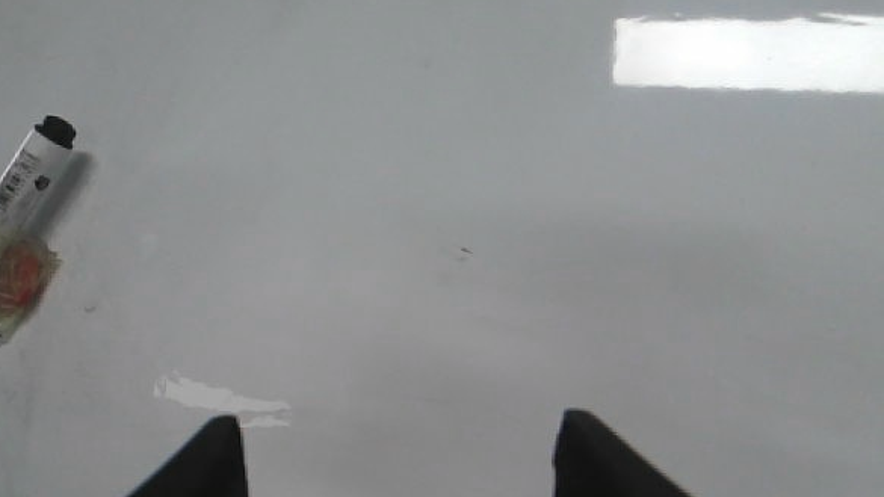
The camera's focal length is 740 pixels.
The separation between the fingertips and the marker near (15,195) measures 0.259 m.
